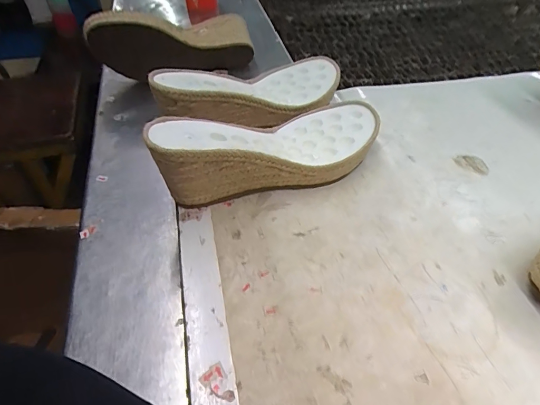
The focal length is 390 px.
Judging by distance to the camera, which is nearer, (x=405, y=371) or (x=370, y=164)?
(x=405, y=371)

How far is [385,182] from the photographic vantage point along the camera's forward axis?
361mm

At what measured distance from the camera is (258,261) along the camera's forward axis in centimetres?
29.1

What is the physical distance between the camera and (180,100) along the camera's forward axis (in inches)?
13.29

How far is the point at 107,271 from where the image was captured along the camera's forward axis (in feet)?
1.006

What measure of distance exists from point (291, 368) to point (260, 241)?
0.100 meters

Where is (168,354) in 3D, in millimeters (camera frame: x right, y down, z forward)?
(-69, 102, 261)

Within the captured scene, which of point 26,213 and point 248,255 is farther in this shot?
point 26,213

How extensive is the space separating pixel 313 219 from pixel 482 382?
159mm

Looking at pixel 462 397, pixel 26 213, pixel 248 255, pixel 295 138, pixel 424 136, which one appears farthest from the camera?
pixel 26 213

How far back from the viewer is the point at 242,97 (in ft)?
1.199

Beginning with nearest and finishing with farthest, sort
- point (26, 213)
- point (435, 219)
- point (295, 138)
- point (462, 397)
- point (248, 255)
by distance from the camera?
point (462, 397)
point (248, 255)
point (435, 219)
point (295, 138)
point (26, 213)

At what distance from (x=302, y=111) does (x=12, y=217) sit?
68.3cm

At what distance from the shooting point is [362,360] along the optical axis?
24.2 cm

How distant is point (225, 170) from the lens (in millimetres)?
301

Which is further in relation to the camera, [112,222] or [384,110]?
[384,110]

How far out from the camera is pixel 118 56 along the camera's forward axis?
0.491m

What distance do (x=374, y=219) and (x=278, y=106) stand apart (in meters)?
0.152

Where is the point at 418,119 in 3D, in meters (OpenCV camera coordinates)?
(0.168, -0.093, 0.437)

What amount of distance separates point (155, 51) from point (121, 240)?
27.8 centimetres

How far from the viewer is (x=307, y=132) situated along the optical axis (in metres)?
0.377

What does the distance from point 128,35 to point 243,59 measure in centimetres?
15.5

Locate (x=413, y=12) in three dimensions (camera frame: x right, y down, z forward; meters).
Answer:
(0.278, -0.368, 0.748)
